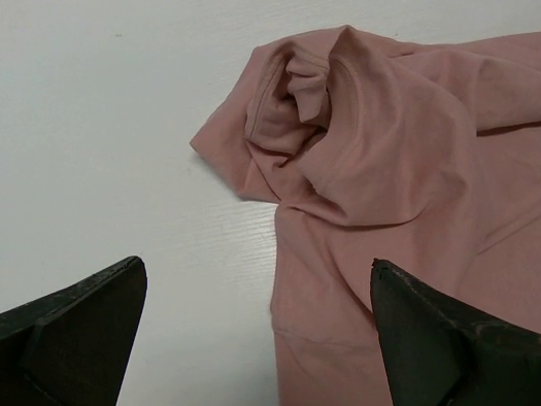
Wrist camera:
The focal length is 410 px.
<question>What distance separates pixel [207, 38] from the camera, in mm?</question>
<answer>Seen from the camera, pixel [207, 38] lies at a depth of 383 mm.</answer>
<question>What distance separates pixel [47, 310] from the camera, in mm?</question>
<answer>Seen from the camera, pixel [47, 310] lies at a depth of 91 mm.</answer>
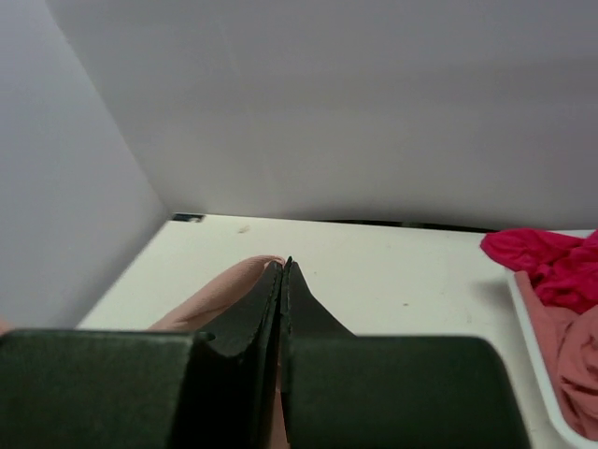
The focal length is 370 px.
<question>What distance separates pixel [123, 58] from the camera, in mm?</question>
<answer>Seen from the camera, pixel [123, 58] lies at a depth of 811 mm.</answer>
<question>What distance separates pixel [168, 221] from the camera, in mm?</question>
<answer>Seen from the camera, pixel [168, 221] lies at a depth of 1083 mm.</answer>
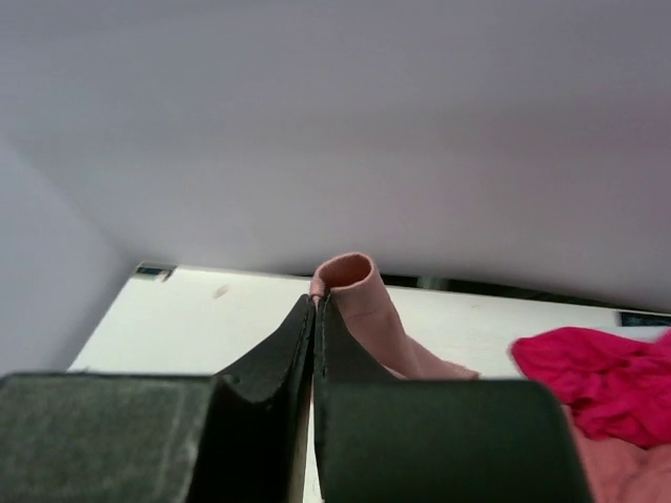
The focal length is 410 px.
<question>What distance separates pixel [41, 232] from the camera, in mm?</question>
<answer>Seen from the camera, pixel [41, 232] lies at a depth of 811 mm.</answer>
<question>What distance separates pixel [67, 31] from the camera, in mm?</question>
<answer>Seen from the camera, pixel [67, 31] lies at a depth of 543 mm.</answer>
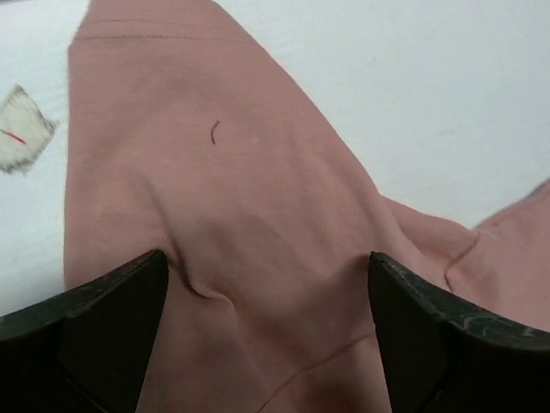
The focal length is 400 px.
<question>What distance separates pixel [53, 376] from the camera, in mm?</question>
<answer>Seen from the camera, pixel [53, 376] lies at a depth of 76 mm.</answer>
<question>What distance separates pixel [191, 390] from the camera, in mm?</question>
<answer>Seen from the camera, pixel [191, 390] lies at a depth of 143 mm.</answer>
